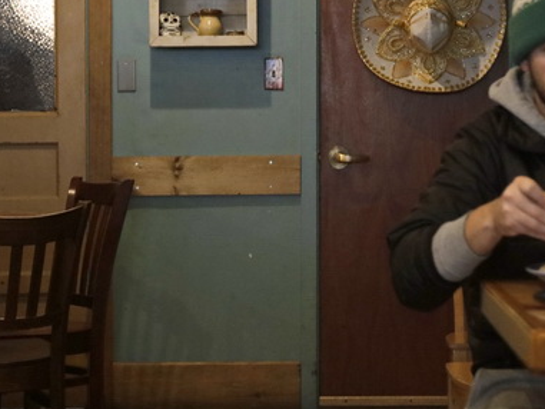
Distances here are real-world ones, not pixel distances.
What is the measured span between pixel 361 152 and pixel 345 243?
1.17 ft

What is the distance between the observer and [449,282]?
6.43 ft

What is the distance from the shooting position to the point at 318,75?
4370 millimetres

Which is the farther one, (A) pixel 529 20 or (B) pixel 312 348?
(B) pixel 312 348

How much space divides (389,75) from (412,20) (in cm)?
22

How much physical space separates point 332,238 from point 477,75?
82cm

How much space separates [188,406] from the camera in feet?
14.5

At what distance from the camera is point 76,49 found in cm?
437

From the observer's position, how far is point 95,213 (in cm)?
372

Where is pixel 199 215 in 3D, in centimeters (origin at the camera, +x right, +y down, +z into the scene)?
(-28, 4, 439)

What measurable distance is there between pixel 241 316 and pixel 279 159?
0.63 metres

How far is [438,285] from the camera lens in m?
1.97

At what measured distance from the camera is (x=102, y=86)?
14.3 ft

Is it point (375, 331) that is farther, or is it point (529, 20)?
point (375, 331)

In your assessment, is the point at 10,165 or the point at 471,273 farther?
the point at 10,165

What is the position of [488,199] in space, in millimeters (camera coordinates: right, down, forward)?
(409, -10, 2180)

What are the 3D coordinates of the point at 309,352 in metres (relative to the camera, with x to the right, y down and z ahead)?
(0.14, 0.57, 4.42)

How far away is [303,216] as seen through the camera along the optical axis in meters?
4.39

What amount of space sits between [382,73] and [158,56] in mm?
863

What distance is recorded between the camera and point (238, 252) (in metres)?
4.41

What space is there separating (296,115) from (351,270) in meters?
0.63
